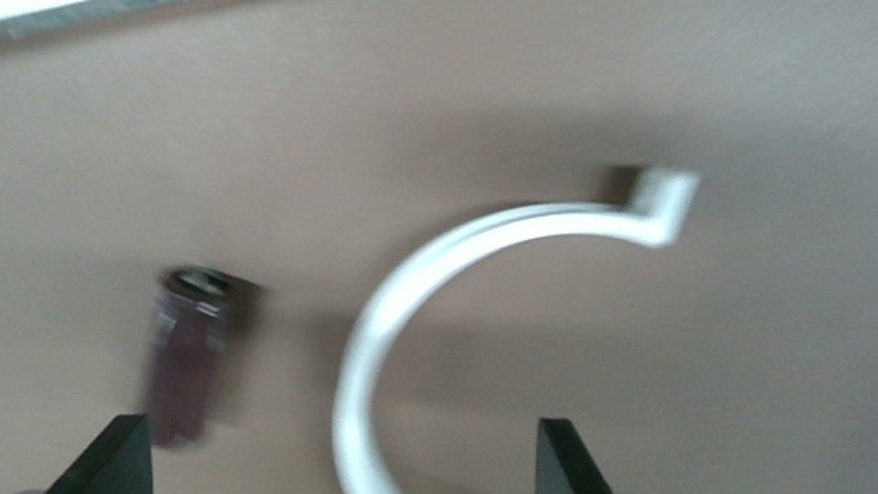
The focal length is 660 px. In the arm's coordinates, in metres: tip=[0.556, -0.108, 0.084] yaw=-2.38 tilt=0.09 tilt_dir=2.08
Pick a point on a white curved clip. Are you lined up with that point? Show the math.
White curved clip: at (356, 401)
Where the gripper would land: (359, 348)
Offset right in the picture: about -0.002 m
Offset up in the picture: about -0.023 m
Picture right, in the arm's axes = (cos(yaw), sin(yaw)) = (cos(-2.38), sin(-2.38)) = (-0.724, -0.690)
Picture up, in the arm's axes = (-sin(yaw), cos(yaw)) = (0.690, -0.724)
Move = offset right * picture right + offset up * picture up = -0.002 * (-0.724, -0.690) + (-0.023) * (0.690, -0.724) = (-0.014, 0.018) m
New position = tip + move = (0.556, -0.108) + (-0.014, 0.018) = (0.542, -0.090) m
Distance to move = sqrt((-0.014)^2 + 0.018^2) = 0.023 m
Lined up (within 0.02 m)? 0.023 >= 0.02, so no
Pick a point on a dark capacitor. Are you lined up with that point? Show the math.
Dark capacitor: at (192, 354)
Where the gripper would land: (359, 348)
Offset right in the picture: about -0.061 m
Offset up in the picture: about -0.003 m
Picture right, in the arm's axes = (cos(yaw), sin(yaw)) = (cos(-2.38), sin(-2.38)) = (-0.724, -0.690)
Picture up, in the arm's axes = (-sin(yaw), cos(yaw)) = (0.690, -0.724)
Move = offset right * picture right + offset up * picture up = -0.061 * (-0.724, -0.690) + (-0.003) * (0.690, -0.724) = (0.042, 0.044) m
New position = tip + move = (0.556, -0.108) + (0.042, 0.044) = (0.598, -0.064) m
Distance to move = sqrt(0.042^2 + 0.044^2) = 0.061 m
Lined up (within 0.02 m)? 0.061 >= 0.02, so no
